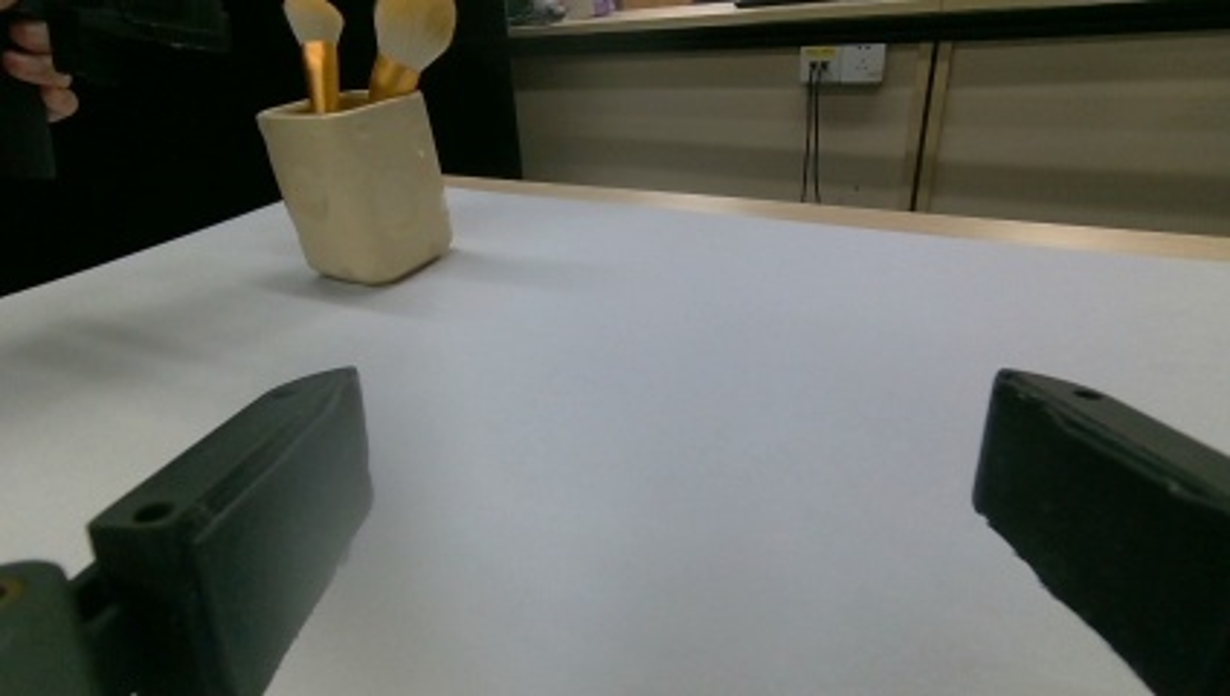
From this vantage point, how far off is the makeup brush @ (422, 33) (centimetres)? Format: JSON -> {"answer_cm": 36.8}
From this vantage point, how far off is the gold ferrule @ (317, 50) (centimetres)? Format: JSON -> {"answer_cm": 37.3}
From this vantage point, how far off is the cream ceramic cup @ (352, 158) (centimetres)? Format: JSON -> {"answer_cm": 36.3}
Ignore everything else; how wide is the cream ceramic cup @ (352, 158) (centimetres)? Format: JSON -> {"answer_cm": 9.7}
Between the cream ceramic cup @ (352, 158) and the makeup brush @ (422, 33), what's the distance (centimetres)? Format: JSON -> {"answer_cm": 8.4}
